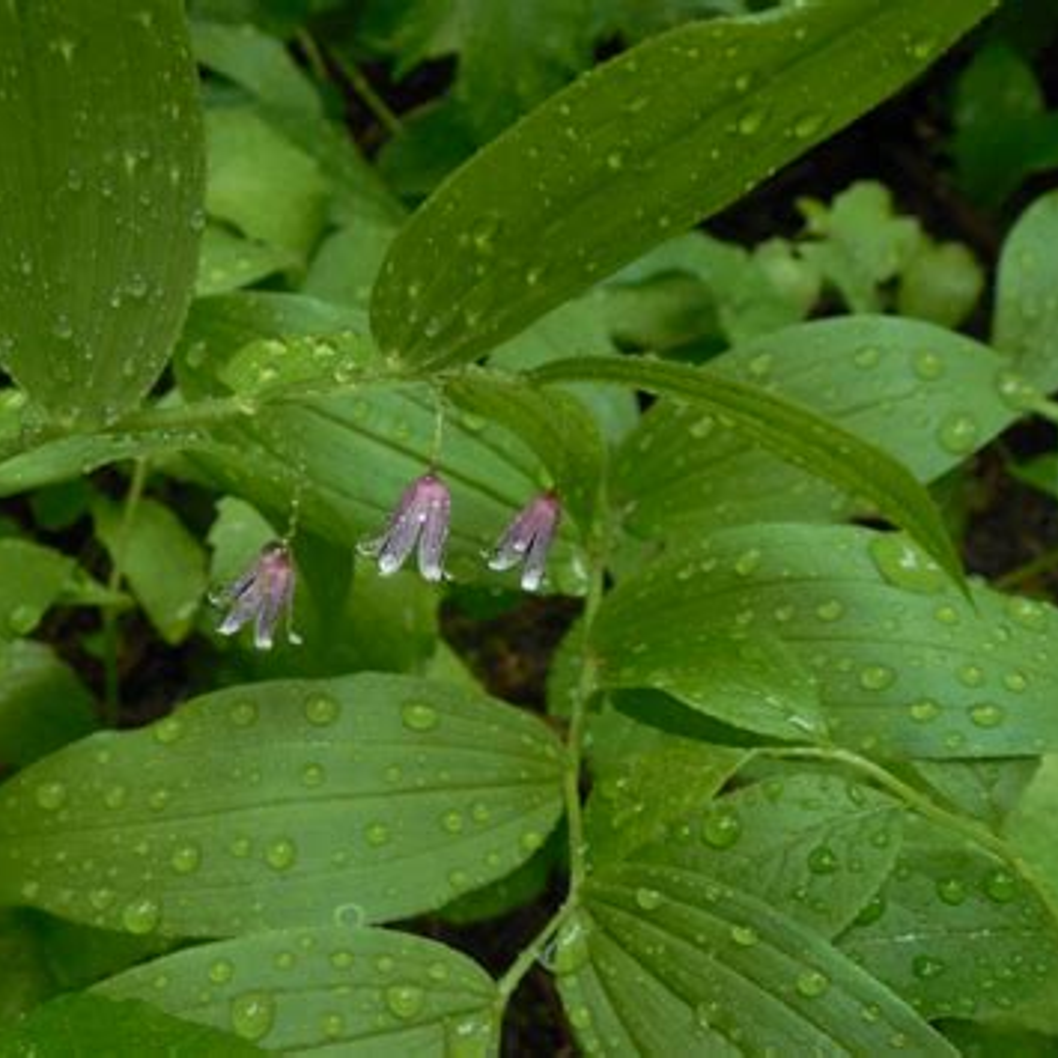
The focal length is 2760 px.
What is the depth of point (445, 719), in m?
0.306
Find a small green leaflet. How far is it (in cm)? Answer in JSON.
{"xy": [278, 812], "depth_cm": 29.5}
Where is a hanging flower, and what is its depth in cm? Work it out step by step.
Position in the image: (415, 529)
Endpoints: (388, 573), (439, 478)
Span in pixels = sqrt((439 - 388)^2 + (573 - 478)^2) = 108 px
Real span ≈ 1.1 cm
Distance from the camera = focal length * real span / span in pixels = 2760 * 1.1 / 108 = 28.1 cm
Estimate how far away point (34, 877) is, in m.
0.293
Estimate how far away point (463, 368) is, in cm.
26.7
